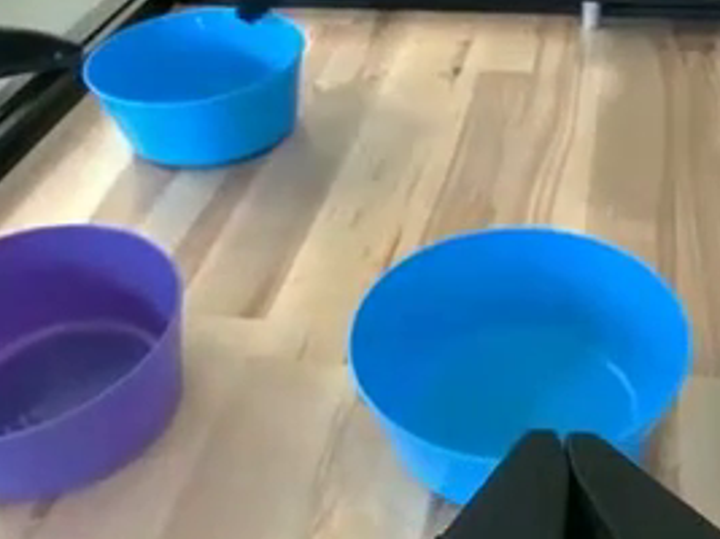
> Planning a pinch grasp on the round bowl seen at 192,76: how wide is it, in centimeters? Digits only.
11.0
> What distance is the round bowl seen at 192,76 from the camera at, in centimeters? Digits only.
52.3
